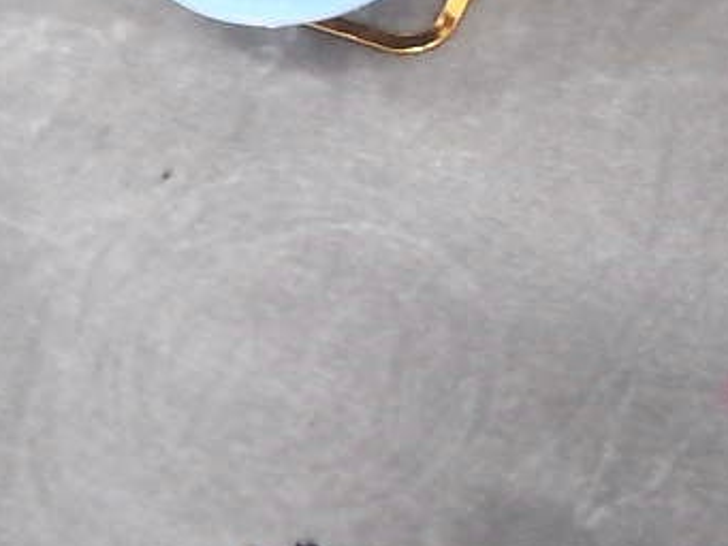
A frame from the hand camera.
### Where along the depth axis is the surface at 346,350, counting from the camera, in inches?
9.5 in

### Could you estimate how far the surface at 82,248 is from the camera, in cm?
26.2 cm

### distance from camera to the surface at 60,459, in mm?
234 mm

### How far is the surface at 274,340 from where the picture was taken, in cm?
24.4 cm

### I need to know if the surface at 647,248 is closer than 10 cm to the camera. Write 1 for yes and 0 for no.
0

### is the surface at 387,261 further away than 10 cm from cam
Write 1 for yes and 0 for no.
1

